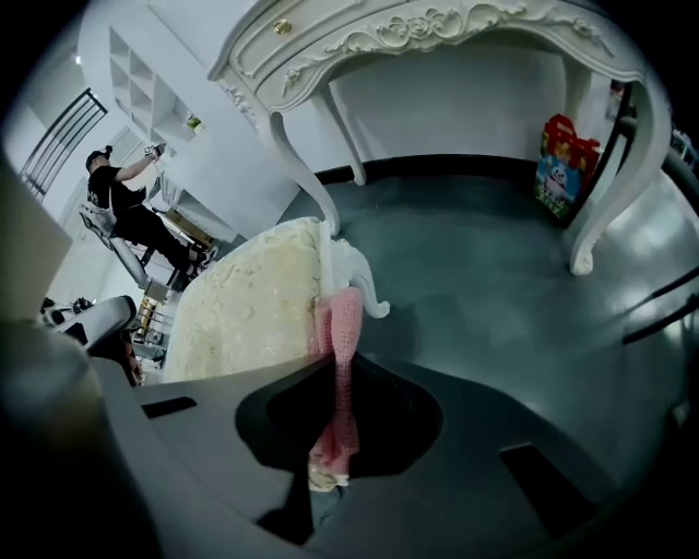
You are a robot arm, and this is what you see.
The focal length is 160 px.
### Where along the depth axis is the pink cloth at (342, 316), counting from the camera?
10.0cm

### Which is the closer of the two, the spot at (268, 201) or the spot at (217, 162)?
The spot at (217, 162)

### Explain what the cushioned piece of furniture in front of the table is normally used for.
It is normally used for sitting on.

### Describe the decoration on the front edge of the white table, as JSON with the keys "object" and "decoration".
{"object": "white table", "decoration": "carved flowers and scrolls"}

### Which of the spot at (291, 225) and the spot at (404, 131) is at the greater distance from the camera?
The spot at (404, 131)

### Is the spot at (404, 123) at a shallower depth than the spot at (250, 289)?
No

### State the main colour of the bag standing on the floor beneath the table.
The bag is mainly red.

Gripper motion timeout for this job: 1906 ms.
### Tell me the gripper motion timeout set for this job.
The gripper motion timeout is set to 1906 ms.

